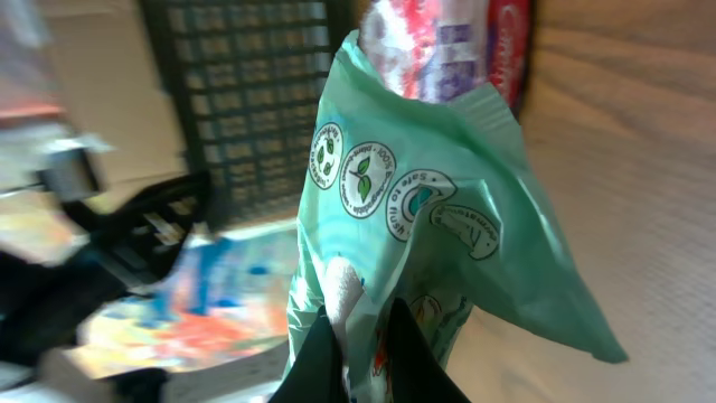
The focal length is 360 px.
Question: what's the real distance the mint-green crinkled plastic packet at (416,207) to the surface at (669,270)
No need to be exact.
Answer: 0.14 metres

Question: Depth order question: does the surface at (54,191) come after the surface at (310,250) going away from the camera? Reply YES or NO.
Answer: YES

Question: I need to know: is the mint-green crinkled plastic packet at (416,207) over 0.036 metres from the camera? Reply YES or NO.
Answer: YES

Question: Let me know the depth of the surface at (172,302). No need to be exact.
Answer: 1.10 metres

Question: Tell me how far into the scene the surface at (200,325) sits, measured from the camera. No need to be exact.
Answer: 1.15 metres

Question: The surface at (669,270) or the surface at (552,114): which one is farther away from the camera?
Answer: The surface at (552,114)

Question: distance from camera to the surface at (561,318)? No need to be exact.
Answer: 0.09 metres

